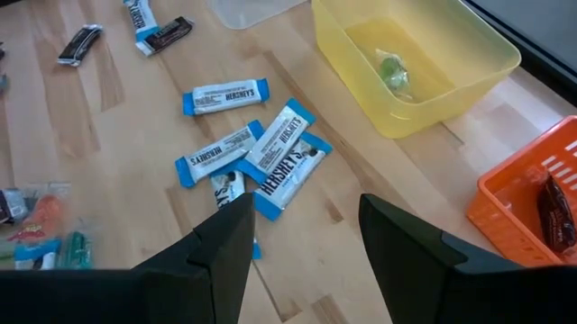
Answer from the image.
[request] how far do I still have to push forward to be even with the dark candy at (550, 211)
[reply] 0.111 meters
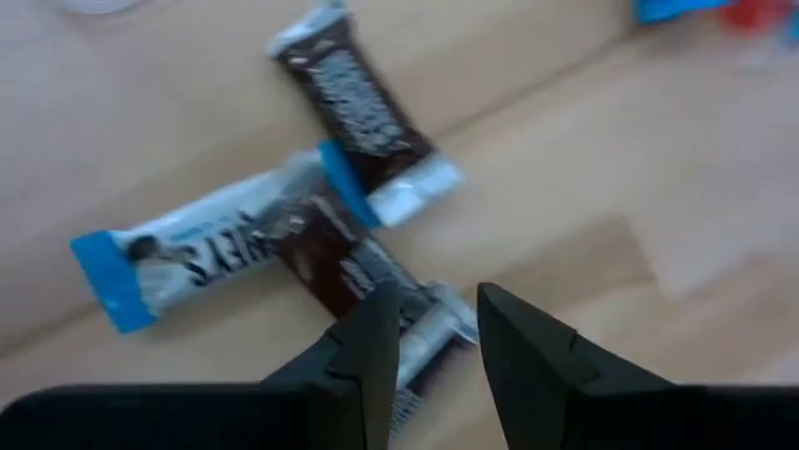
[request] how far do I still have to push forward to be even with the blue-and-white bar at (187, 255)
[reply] 0.020 meters
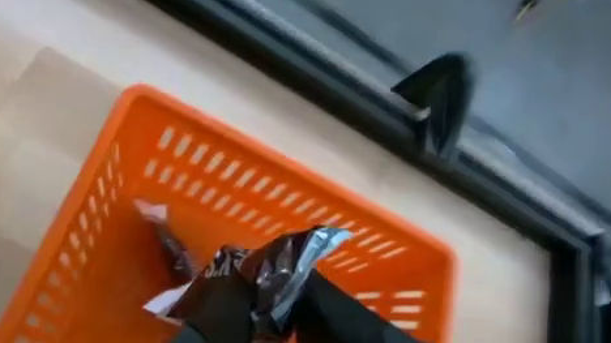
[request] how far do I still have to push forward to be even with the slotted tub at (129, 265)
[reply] 0.069 meters
